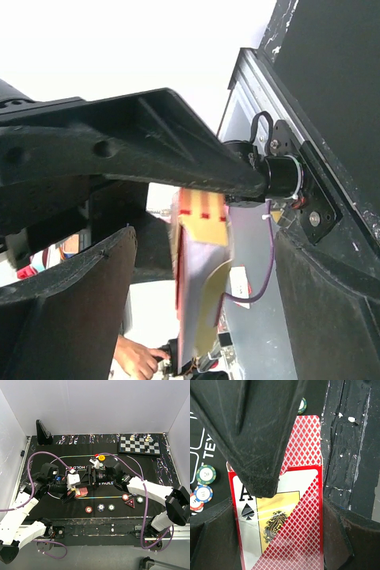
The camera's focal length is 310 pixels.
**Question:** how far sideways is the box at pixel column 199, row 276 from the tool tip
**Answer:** left: 0.2 centimeters

